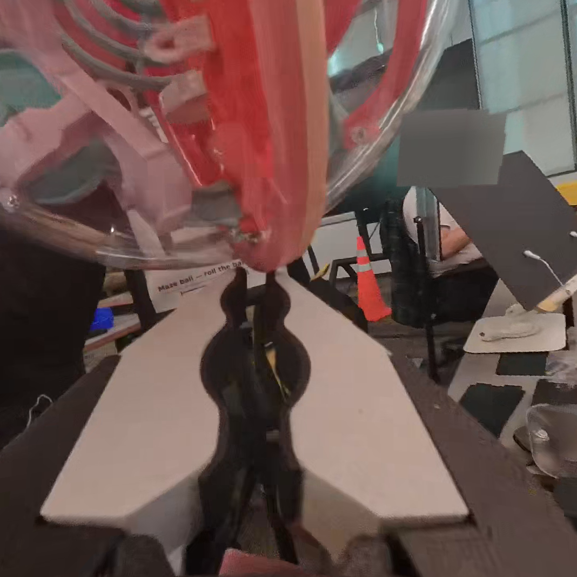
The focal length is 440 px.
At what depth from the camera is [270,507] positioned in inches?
21.41

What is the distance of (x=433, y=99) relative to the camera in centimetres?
335.0

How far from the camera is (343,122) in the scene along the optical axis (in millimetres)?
104

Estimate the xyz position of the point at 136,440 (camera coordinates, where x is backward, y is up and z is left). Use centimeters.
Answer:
(-7.2, -2.6, 2.6)

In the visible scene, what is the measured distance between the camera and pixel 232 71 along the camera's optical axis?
79mm

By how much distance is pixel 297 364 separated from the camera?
3.83 inches

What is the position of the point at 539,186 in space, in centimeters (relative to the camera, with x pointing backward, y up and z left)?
(-99.8, 21.4, -53.5)

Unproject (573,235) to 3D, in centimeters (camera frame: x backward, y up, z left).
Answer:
(-93.2, 10.0, -56.7)

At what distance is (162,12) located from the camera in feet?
0.267

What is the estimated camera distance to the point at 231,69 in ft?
0.259

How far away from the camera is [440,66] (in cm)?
327.6

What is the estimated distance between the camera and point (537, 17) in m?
4.257
